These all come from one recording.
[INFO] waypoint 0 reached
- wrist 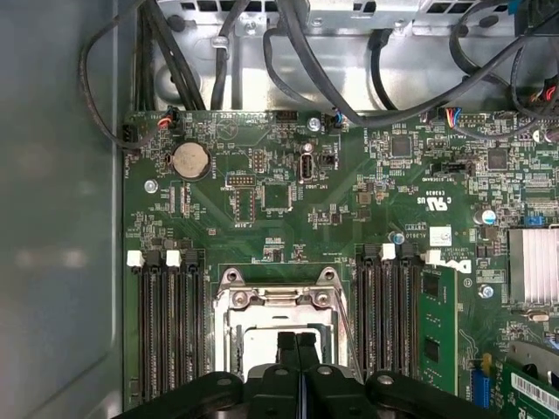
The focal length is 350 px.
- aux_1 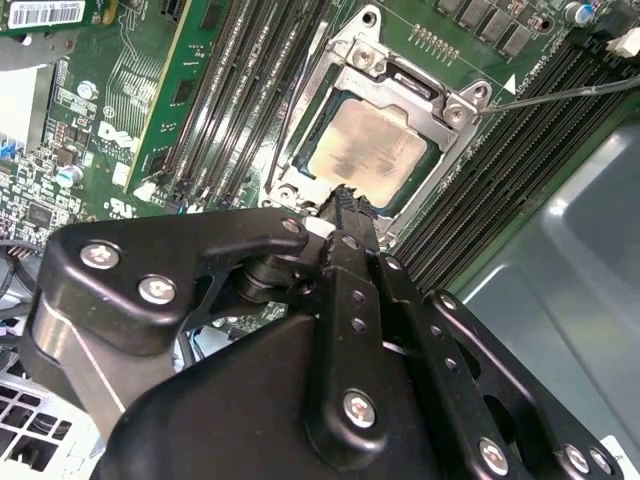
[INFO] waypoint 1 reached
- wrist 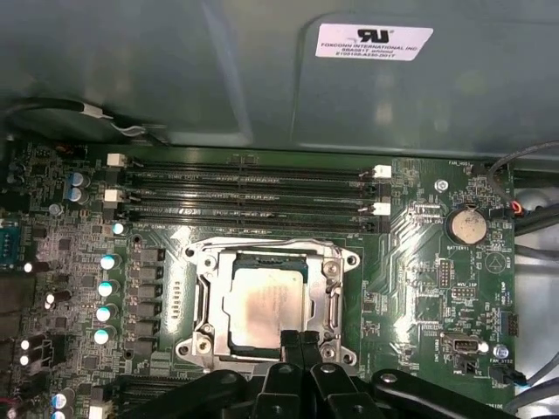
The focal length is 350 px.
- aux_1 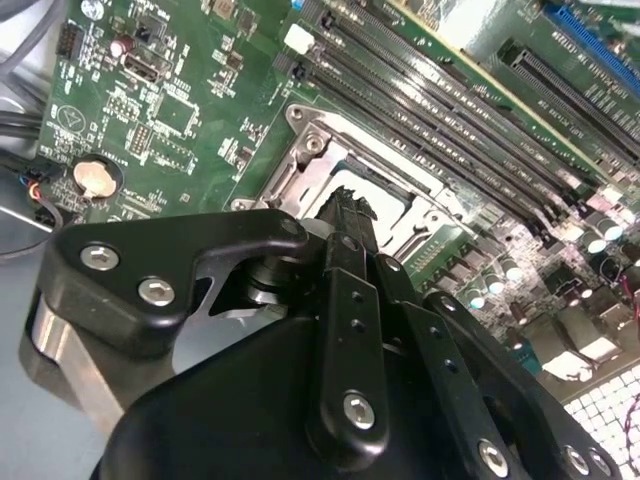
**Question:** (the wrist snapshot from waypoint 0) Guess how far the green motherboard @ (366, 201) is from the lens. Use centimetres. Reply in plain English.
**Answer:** It's 20.0 cm away.

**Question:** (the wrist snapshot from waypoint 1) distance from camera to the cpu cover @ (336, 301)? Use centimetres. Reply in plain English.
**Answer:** Roughly 19.3 cm.

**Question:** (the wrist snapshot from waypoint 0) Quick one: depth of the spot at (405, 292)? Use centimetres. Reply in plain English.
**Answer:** Depth: 19.7 cm.

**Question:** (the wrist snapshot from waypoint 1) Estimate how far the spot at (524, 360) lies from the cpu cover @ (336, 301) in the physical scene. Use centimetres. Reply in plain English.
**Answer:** approx 12.6 cm

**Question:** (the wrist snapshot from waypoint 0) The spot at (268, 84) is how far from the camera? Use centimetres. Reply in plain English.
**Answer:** About 21.7 cm.

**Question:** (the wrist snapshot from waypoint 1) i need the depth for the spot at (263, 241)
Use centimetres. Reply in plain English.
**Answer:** Approximately 20.1 cm.

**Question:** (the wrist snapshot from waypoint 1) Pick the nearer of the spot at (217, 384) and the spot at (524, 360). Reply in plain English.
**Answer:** The spot at (217, 384) is closer to the camera.

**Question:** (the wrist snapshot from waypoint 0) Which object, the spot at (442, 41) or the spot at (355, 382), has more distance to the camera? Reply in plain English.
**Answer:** The spot at (442, 41) is farther.

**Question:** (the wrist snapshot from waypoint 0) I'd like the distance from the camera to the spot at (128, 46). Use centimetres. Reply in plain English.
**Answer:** Roughly 20.8 cm.

